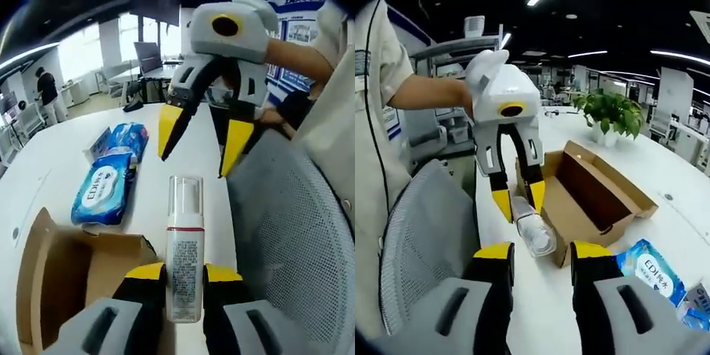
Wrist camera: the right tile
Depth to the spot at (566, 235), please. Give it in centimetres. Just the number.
31.9
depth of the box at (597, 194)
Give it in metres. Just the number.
0.345
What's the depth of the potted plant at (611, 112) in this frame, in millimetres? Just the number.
603
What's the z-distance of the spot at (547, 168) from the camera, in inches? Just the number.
18.9
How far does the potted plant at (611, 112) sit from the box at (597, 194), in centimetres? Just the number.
47.6
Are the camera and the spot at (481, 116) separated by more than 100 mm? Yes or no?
yes
